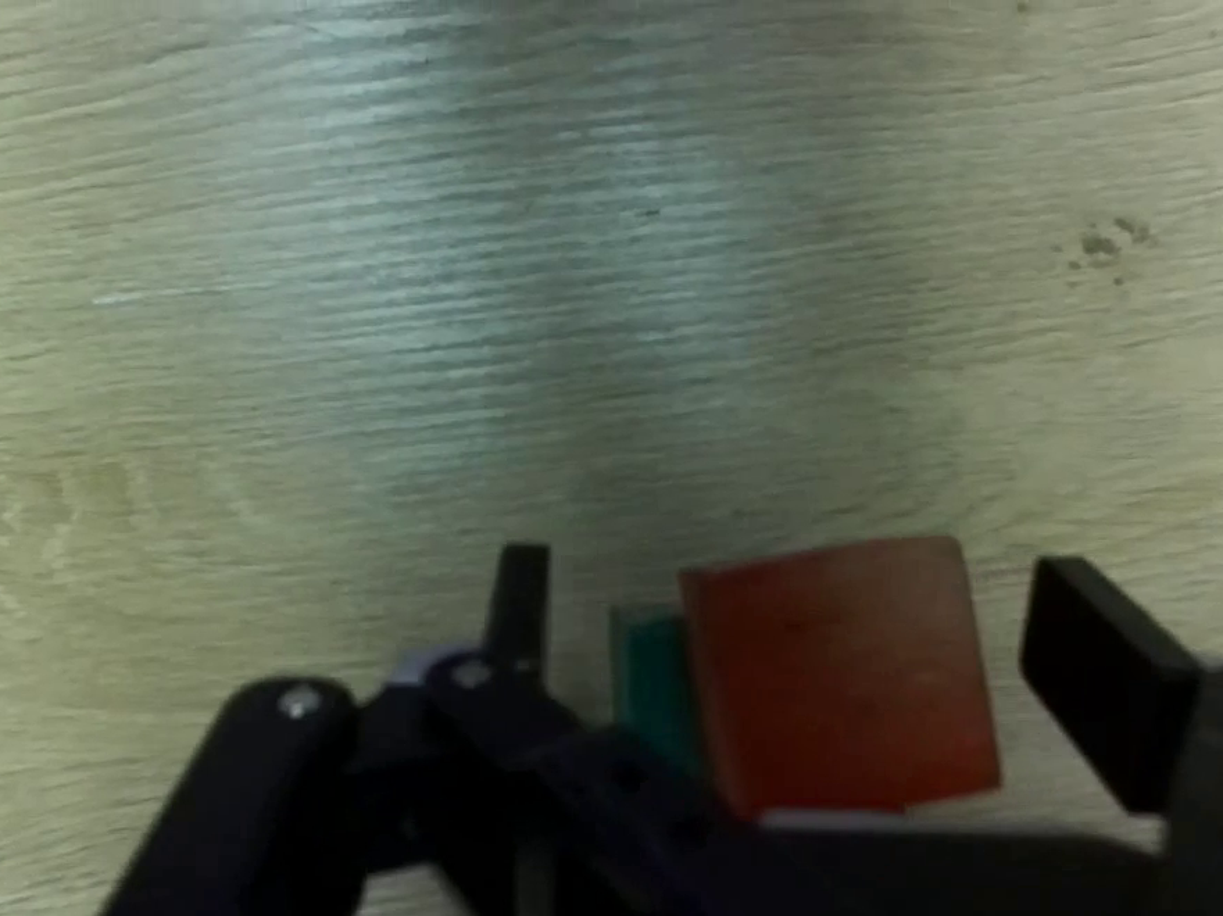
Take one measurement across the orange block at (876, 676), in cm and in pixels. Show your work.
Real size ≈ 5.2 cm
Opposite edges: (700, 706), (982, 659)
Size in the image = √((982 − 700)² + (706 − 659)²) = 286 px
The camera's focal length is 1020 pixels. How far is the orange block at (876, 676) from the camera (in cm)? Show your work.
Distance from the camera = focal length × real size / size in the image = 1020 × 5.2 / 286 = 18.5 cm
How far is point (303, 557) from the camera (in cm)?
23.5
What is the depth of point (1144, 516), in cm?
24.6
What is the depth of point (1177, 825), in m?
0.088
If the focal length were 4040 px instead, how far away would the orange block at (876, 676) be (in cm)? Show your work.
Distance from the camera = focal length × real size / size in the image = 4040 × 5.2 / 286 = 73.5 cm
